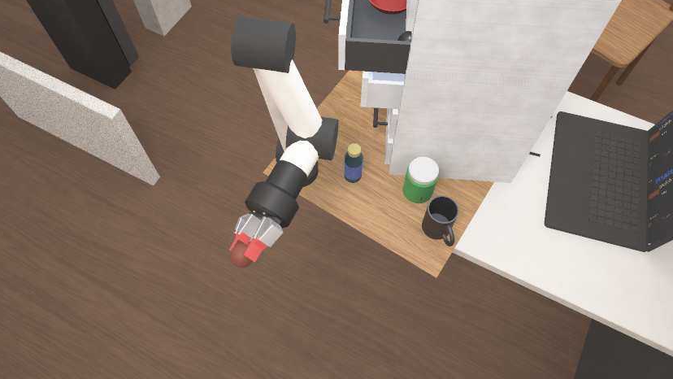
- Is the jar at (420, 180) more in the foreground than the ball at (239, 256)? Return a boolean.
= false
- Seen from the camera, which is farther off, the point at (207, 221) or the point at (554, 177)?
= point at (207, 221)
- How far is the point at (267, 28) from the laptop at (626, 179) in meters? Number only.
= 0.99
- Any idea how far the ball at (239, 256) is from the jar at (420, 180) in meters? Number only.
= 0.50
